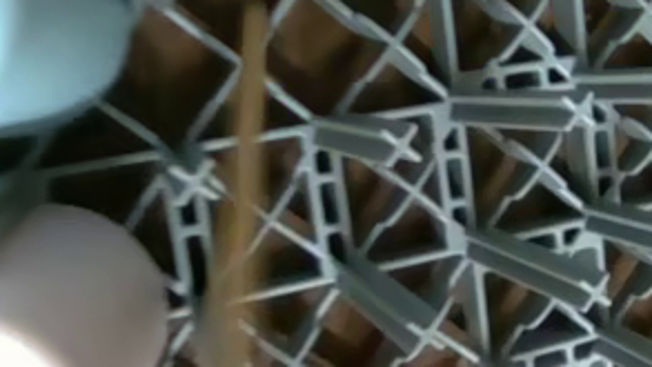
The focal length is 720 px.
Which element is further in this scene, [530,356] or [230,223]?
[530,356]

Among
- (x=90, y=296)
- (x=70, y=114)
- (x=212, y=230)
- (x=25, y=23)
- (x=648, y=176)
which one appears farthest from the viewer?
(x=648, y=176)

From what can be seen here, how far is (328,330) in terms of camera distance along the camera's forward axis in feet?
0.913

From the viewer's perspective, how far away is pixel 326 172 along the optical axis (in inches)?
10.17

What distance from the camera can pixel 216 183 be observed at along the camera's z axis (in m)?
0.248

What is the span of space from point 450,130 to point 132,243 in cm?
12.1

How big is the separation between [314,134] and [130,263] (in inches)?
2.99

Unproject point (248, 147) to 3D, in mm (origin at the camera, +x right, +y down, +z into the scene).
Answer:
(-26, -12, 247)

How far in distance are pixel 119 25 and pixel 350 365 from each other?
0.512 feet

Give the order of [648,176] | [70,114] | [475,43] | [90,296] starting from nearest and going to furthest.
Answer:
[90,296] → [70,114] → [475,43] → [648,176]

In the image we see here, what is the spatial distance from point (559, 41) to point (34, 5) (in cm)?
19.6

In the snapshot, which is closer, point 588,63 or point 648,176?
point 588,63

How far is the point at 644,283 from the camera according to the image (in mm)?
292

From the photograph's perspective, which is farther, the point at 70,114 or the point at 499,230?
the point at 499,230

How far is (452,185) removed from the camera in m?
0.274

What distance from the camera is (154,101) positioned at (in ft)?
0.821

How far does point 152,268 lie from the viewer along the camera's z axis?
0.233 m

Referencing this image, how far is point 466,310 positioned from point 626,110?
0.340ft

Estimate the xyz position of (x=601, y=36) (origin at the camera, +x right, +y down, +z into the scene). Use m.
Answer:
(0.108, -0.057, 0.279)

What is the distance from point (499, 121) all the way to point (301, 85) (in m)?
0.074

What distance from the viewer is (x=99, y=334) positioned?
17.8 centimetres

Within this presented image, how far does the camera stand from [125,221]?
0.817ft

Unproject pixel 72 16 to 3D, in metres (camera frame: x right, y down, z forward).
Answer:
(-0.059, -0.039, 0.170)
